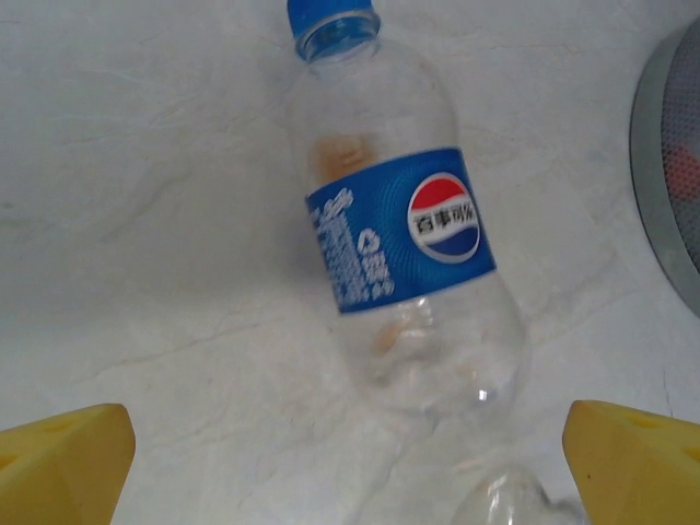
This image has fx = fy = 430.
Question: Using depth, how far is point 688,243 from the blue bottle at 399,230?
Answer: My estimate is 18.3 centimetres.

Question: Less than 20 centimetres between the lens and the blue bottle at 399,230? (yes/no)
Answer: Yes

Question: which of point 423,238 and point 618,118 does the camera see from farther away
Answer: Point 618,118 is more distant.

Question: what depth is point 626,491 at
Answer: About 7.4 centimetres from the camera.

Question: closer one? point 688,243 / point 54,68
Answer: Pretty sure it's point 54,68.

